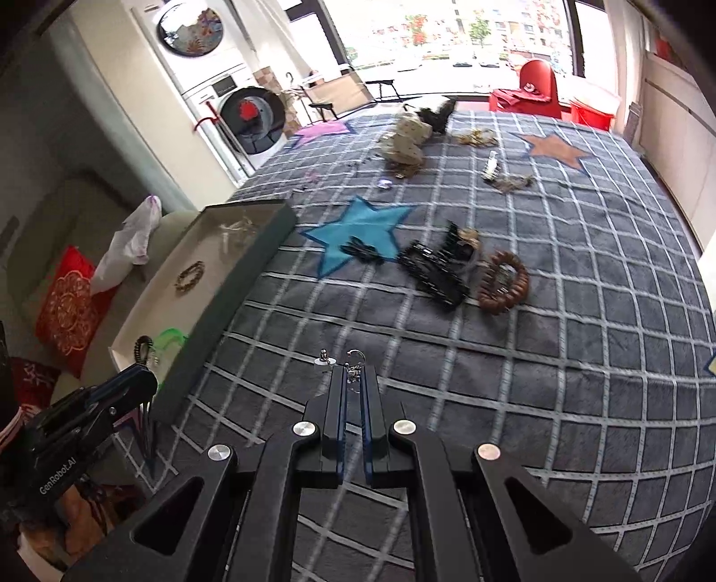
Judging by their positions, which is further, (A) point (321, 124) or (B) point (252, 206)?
(A) point (321, 124)

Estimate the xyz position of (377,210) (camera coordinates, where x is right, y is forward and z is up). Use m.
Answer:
(0.031, 0.301, 0.109)

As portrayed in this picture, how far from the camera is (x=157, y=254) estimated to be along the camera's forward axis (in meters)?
0.589

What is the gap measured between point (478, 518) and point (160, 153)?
1300 mm

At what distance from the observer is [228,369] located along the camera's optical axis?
0.796 feet

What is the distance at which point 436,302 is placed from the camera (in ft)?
0.696

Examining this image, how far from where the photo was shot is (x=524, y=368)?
0.160 metres

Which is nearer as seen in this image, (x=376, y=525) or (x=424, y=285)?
(x=376, y=525)

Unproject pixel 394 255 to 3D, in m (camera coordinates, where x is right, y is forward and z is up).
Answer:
(0.042, 0.254, 0.048)

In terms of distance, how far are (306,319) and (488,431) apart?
17.4 centimetres

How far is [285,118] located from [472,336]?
1981 mm

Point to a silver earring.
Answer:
(351,365)

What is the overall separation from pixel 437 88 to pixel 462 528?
2.311 metres

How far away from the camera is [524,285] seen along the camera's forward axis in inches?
6.93

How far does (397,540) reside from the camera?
124mm

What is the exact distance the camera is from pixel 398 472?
0.066 meters

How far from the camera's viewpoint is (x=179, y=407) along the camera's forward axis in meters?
0.235

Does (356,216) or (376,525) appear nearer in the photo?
(376,525)
